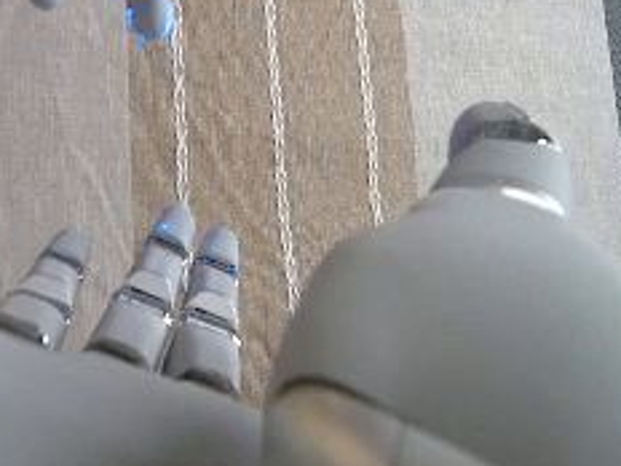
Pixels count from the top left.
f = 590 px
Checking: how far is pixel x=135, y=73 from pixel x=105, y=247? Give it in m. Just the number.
0.176
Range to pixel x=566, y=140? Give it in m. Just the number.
0.781
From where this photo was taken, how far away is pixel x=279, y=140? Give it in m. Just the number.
0.653
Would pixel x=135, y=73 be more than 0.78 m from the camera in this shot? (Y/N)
N
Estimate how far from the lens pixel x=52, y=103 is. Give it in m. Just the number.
0.573
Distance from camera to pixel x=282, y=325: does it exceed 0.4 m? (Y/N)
Y
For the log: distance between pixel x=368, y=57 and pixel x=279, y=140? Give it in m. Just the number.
0.144
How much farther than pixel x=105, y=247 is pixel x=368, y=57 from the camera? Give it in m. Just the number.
0.130
